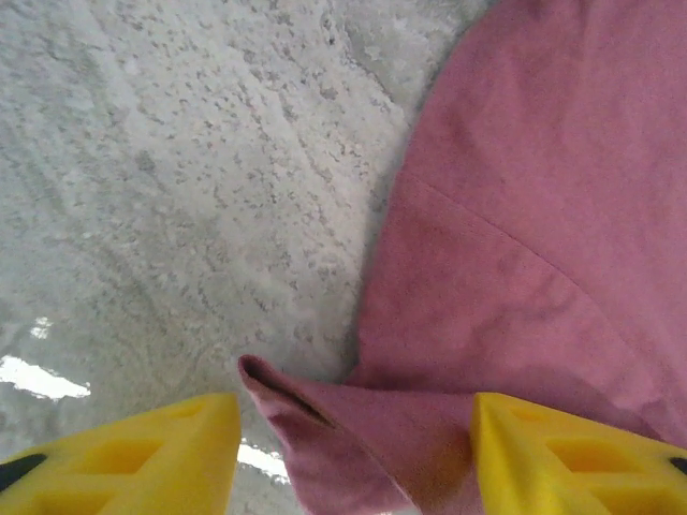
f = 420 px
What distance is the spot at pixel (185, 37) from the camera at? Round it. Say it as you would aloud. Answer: Nine centimetres
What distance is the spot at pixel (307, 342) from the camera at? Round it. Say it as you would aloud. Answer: Ten centimetres
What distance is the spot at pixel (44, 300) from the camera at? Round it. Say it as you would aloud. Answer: Nine centimetres
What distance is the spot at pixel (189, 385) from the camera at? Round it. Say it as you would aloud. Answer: Ten centimetres
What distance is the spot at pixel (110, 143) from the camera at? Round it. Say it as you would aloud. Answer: Eight centimetres
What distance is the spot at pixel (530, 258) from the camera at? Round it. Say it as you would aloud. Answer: Twelve centimetres
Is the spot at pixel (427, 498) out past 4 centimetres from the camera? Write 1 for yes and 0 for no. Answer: 1
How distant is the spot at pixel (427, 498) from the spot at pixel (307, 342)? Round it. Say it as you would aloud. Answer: Four centimetres
